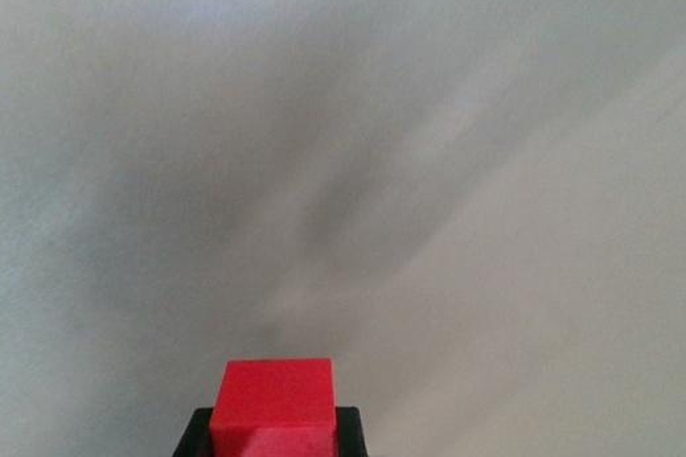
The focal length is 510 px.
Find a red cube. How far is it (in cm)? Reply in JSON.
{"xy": [275, 437], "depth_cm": 14.0}
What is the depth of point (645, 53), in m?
0.196
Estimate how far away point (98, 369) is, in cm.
22.9
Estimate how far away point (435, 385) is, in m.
0.259
